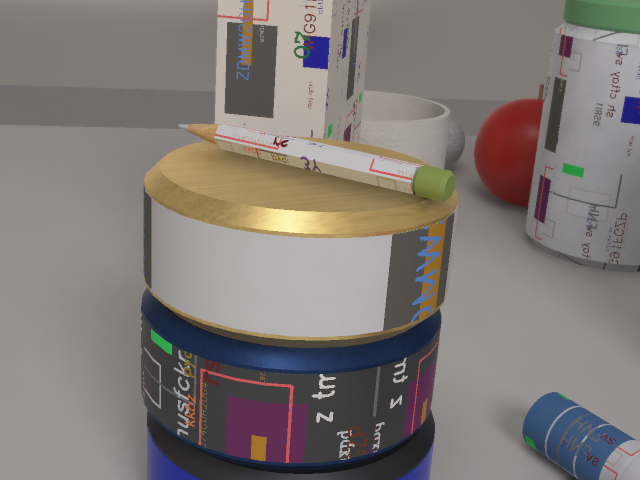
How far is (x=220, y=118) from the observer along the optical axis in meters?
0.323

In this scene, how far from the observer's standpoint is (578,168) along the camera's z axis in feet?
1.574

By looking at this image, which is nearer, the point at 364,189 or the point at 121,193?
the point at 364,189

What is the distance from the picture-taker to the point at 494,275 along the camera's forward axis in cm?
47.4

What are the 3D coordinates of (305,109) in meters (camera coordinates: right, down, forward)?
(-0.005, -0.046, 0.316)

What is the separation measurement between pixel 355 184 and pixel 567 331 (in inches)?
8.44

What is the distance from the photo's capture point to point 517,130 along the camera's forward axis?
56.3 centimetres

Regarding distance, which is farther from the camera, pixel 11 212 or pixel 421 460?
pixel 11 212

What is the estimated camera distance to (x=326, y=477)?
0.231 meters

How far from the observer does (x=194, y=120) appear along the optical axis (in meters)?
4.121

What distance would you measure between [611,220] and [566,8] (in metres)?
0.117

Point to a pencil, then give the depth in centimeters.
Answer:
(330, 159), 23.5 centimeters

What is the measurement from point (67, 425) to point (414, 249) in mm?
155

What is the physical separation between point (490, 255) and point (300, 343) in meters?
0.303

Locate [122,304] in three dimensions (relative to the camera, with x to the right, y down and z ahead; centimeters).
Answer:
(-8.9, 2.9, 40.8)

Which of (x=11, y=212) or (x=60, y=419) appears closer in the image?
(x=60, y=419)

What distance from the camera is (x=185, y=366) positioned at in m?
0.227

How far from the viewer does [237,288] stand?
213 millimetres
